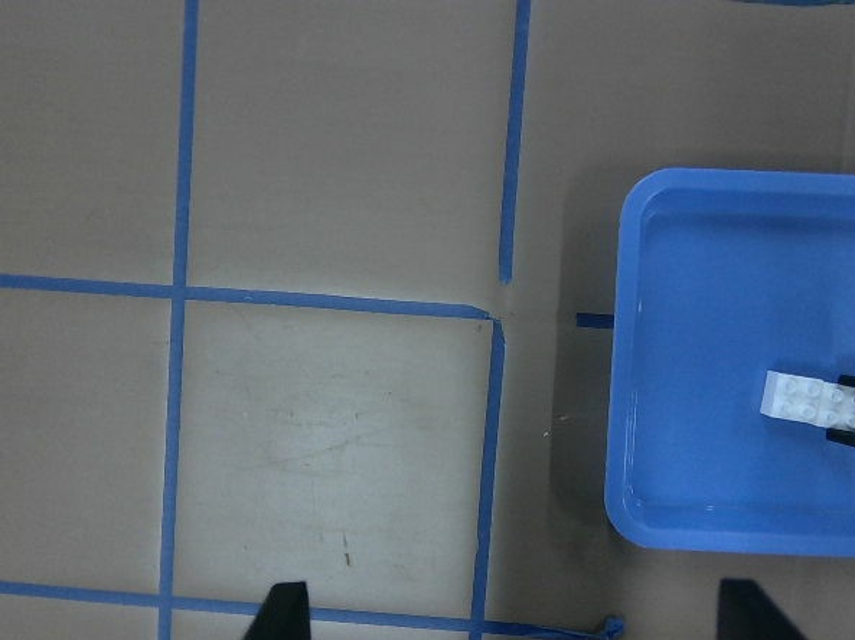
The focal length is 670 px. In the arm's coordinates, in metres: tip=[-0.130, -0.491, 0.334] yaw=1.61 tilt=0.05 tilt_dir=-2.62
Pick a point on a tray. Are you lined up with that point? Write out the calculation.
Tray: at (692, 289)
Spot straight below the gripper: (492, 395)
Gap right in the image: about 0.147 m
Gap up in the image: about 0.078 m
Image right, in the arm's axes = (cos(yaw), sin(yaw)) = (cos(1.61), sin(1.61)) = (-0.039, 0.999)
Image up, in the arm's axes = (-sin(yaw), cos(yaw)) = (-0.999, -0.039)
Move = gap right * image right + gap up * image up = 0.147 * (-0.039, 0.999) + 0.078 * (-0.999, -0.039) = (-0.084, 0.144) m
New position = tip + move = (-0.130, -0.491) + (-0.084, 0.144) = (-0.214, -0.347) m
Length of the move = sqrt((-0.084)^2 + 0.144^2) = 0.167 m
Lined up (within 0.02 m)? 0.167 >= 0.02, so no
